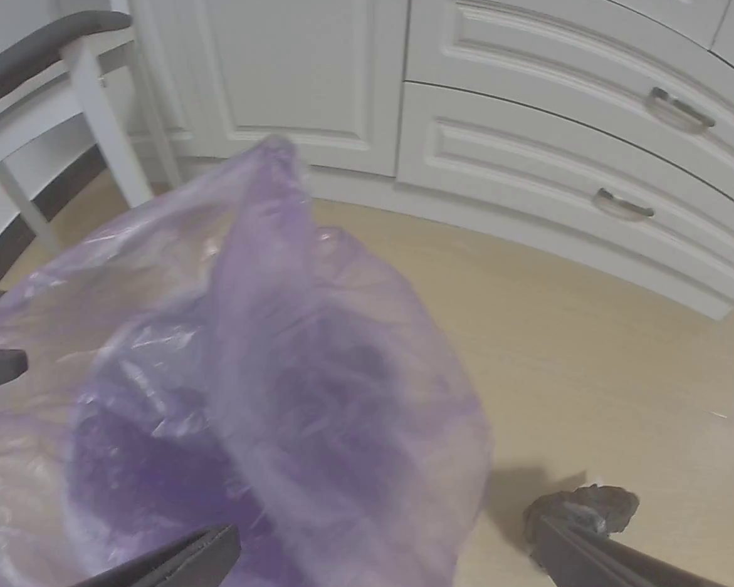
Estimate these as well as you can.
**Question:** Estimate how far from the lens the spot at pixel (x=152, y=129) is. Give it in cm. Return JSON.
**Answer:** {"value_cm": 57.4}

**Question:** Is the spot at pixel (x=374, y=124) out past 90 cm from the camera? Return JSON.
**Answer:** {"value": false}

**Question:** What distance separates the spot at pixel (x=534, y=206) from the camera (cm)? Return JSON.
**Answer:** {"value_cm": 54.4}

